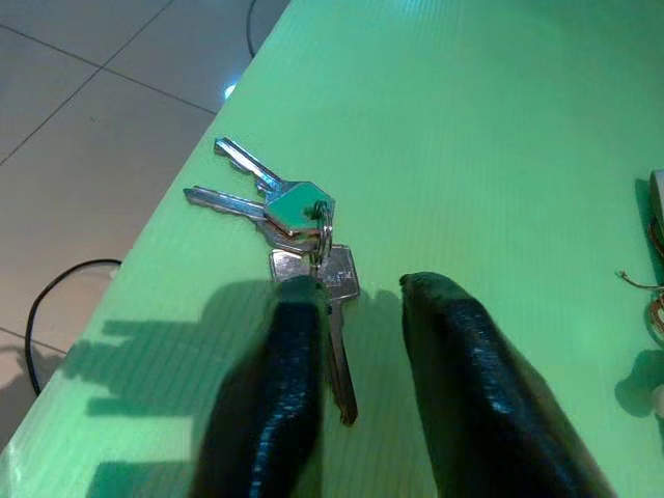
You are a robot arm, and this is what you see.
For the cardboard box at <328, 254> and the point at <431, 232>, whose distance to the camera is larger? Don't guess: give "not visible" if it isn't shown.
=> not visible
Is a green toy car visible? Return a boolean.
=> False
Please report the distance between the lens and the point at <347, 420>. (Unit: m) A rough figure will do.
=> 0.10
